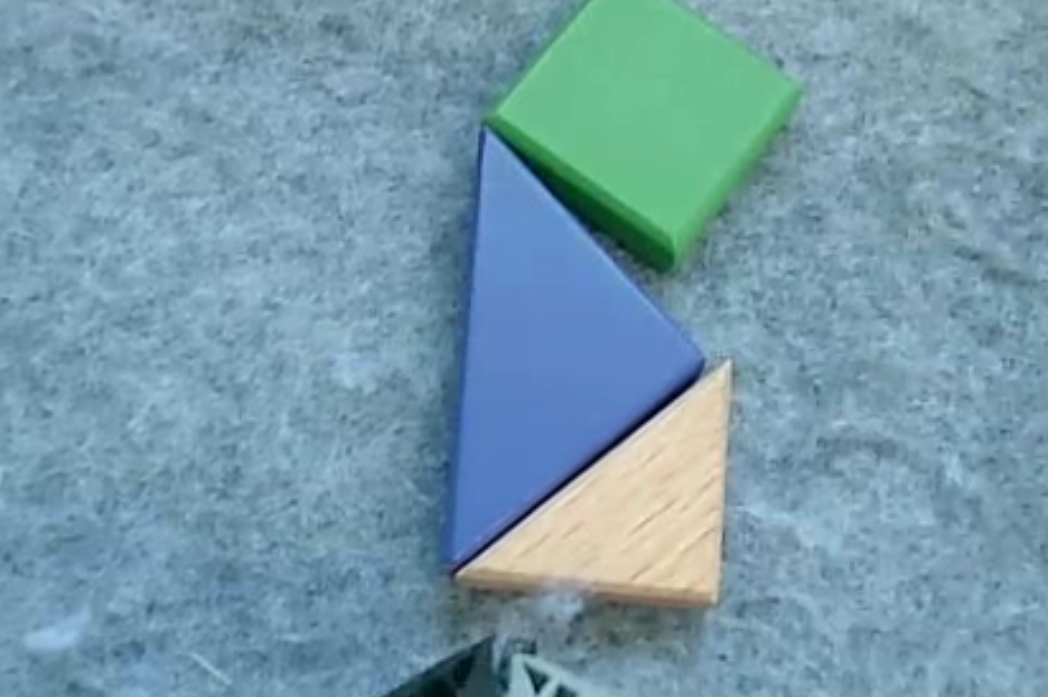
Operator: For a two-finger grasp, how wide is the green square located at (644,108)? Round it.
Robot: Around 3 centimetres.
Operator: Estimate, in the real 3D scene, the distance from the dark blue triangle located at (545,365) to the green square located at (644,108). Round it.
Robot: Around 4 centimetres.
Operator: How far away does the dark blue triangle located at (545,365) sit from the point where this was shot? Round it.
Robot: Around 16 centimetres.
